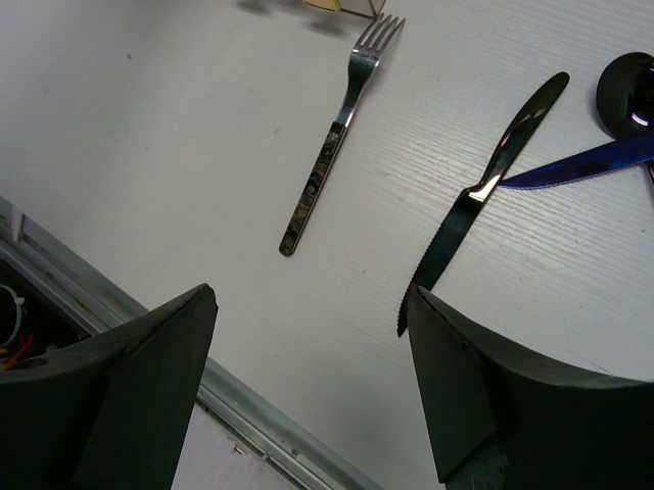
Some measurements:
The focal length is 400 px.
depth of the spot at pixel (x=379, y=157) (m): 0.316
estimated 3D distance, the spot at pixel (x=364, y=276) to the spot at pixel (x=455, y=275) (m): 0.068
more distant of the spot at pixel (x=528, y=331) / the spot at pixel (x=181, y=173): spot at pixel (x=181, y=173)
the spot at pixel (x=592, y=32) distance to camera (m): 0.274
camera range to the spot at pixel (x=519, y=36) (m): 0.289
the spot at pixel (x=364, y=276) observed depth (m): 0.313
